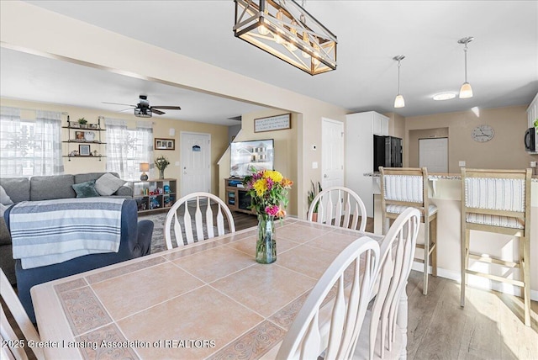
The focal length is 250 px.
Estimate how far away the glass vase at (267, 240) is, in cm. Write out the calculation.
Edge pixels: (265, 216), (265, 264)
Physical span ~ 22.6 cm
Span in the image = 264 - 216 = 48 px
Depth = focal length * physical span / span in the image = 250 * 22.6 / 48 = 117.7 cm
